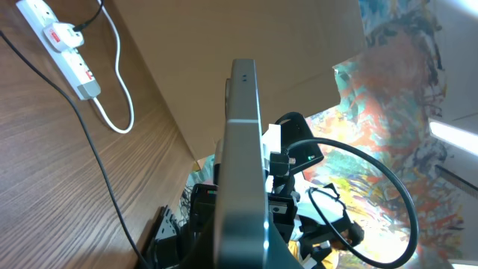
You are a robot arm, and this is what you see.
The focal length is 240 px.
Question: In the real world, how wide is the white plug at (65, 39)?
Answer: Width-wise, the white plug at (65, 39) comes in at 1.9 inches.

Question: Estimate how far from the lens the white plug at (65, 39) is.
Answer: The white plug at (65, 39) lies at roughly 18.0 inches from the camera.

